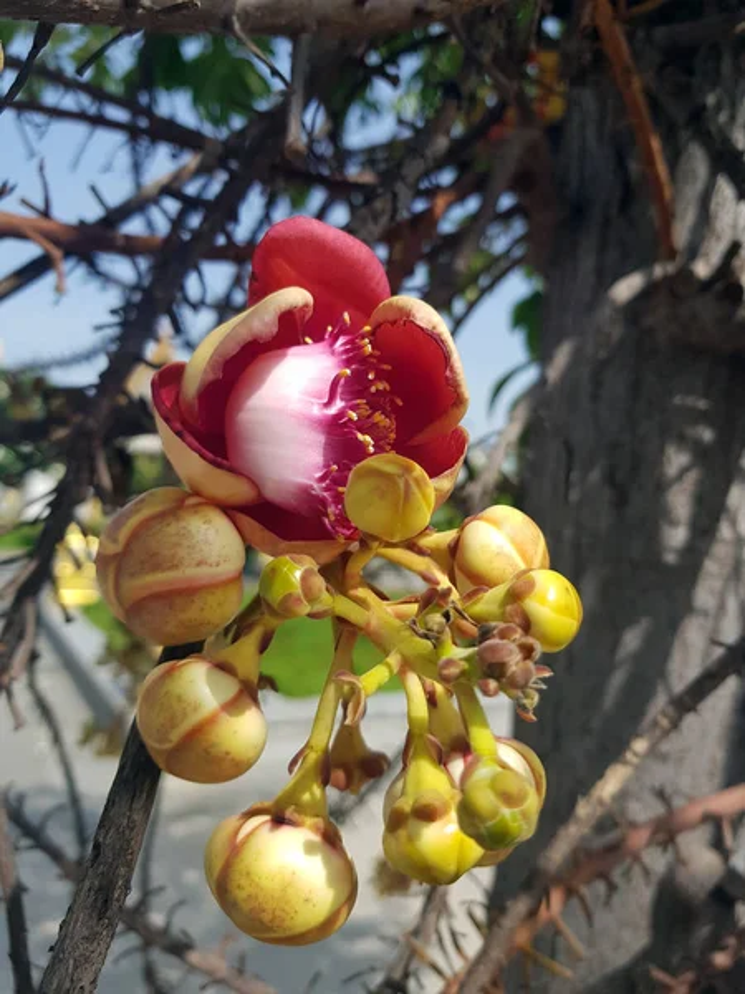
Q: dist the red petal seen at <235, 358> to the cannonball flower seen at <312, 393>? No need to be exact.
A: About 2 cm
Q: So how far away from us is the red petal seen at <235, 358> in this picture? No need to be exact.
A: About 31 cm
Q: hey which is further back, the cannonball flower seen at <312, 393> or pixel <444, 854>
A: The cannonball flower seen at <312, 393>
